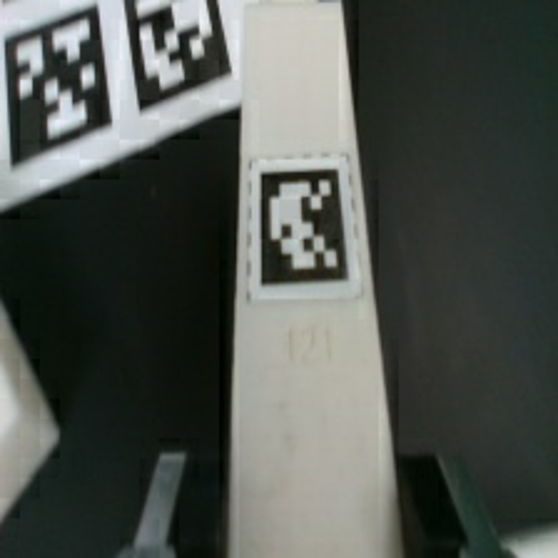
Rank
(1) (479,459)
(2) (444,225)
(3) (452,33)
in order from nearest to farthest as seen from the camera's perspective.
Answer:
(1) (479,459) → (2) (444,225) → (3) (452,33)

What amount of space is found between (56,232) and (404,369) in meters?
0.16

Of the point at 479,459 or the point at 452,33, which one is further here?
the point at 452,33

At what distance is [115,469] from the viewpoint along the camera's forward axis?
0.529 feet

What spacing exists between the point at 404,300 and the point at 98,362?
0.449 ft

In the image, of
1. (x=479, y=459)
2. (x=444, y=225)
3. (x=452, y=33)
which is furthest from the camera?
(x=452, y=33)

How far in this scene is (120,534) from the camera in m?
0.16

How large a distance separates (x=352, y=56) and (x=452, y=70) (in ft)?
0.17

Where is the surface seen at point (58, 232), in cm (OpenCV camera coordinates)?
(-10.4, -1.1, 18.3)

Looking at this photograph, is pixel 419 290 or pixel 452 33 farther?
pixel 452 33

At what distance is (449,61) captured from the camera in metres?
0.21

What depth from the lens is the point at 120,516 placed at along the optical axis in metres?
0.16

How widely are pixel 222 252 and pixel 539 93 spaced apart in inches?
6.86

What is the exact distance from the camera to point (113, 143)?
0.19 metres

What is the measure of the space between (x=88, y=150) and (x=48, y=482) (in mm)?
88

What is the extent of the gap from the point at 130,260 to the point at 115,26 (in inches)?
3.09

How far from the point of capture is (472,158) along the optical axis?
0.655 ft

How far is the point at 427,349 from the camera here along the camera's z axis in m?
0.18

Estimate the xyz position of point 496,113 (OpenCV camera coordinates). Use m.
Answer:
(0.112, -0.047, 0.207)

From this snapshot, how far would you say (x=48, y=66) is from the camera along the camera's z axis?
0.664 ft

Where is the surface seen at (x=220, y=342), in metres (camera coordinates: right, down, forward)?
(-0.028, 0.017, 0.174)

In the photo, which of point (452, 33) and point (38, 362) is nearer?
point (38, 362)

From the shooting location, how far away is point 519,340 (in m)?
0.18
